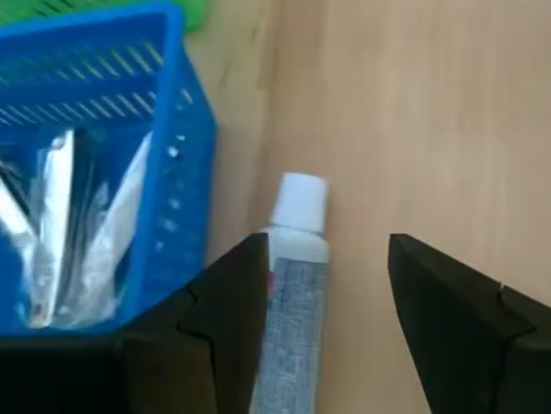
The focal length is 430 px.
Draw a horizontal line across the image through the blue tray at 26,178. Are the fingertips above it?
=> No.
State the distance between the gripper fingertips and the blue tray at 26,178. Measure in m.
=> Estimated at 0.152 m.
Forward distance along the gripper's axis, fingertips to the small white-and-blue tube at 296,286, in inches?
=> 0.7 in from the fingertips.
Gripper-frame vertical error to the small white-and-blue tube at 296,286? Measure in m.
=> Shift 0.020 m down.
